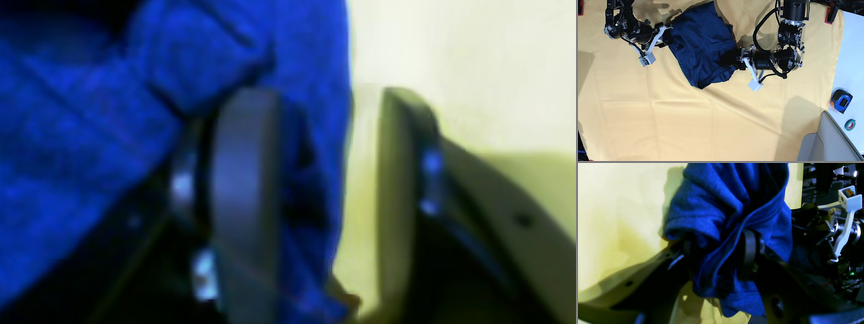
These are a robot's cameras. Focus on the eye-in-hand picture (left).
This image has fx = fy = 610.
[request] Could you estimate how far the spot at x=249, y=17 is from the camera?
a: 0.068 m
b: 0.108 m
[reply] b
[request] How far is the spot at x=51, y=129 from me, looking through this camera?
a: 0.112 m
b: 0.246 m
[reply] a
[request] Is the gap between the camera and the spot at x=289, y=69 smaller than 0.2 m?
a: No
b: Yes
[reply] b
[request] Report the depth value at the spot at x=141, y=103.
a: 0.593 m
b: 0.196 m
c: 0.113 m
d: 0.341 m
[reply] c
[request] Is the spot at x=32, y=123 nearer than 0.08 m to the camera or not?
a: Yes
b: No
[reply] b
